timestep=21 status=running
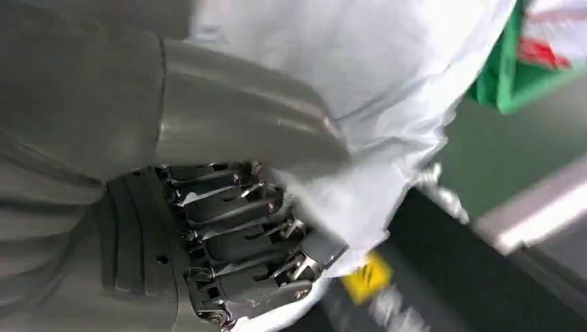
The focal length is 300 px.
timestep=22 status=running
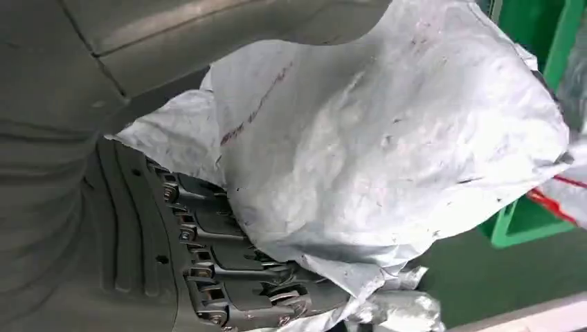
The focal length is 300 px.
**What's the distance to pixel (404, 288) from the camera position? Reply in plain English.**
The camera depth at pixel (404, 288) is 42.4 centimetres.

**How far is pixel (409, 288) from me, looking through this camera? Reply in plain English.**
The camera sees pixel (409, 288) at a depth of 42.6 centimetres.

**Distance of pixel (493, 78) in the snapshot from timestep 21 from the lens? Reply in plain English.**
The depth of pixel (493, 78) in the snapshot from timestep 21 is 30.1 centimetres.

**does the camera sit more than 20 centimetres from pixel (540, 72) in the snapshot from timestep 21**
yes

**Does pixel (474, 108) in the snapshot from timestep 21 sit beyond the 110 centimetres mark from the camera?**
no

